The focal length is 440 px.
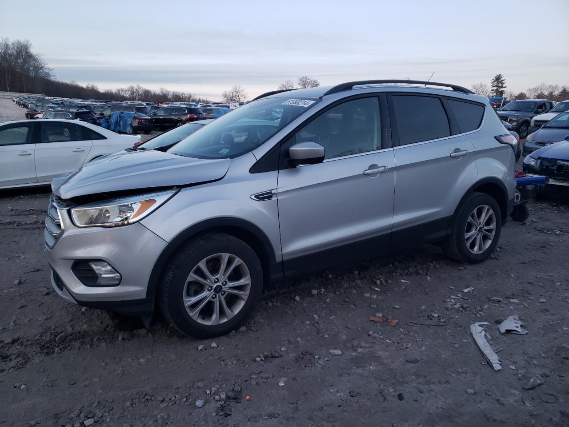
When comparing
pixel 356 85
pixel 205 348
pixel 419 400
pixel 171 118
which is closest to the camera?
pixel 419 400

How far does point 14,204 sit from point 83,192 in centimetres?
617

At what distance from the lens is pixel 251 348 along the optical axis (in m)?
3.38

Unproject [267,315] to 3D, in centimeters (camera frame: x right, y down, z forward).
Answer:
(-15, 90, 393)

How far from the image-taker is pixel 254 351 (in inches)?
132

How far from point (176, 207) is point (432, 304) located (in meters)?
2.51

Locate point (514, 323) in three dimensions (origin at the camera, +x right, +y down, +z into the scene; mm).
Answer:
(1925, 921, 3717)

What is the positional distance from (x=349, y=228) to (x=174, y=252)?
1572 millimetres

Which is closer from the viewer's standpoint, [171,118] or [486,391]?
[486,391]

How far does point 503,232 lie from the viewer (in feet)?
21.0

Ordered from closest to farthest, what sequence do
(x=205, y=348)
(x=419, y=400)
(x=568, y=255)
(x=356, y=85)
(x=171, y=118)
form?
(x=419, y=400) < (x=205, y=348) < (x=356, y=85) < (x=568, y=255) < (x=171, y=118)

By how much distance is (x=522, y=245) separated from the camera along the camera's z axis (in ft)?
19.0

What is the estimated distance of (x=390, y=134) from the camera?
13.9ft

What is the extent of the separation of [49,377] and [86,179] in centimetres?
144

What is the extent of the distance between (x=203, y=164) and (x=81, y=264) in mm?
1144

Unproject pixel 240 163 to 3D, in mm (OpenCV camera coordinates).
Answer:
(-349, -398, 3508)

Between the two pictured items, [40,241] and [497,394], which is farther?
[40,241]

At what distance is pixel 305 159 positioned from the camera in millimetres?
3494

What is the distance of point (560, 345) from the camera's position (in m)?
3.39

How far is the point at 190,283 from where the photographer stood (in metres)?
3.31

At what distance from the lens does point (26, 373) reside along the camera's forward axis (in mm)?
3086

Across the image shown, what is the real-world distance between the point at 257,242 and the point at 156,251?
840 mm

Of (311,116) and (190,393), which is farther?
(311,116)
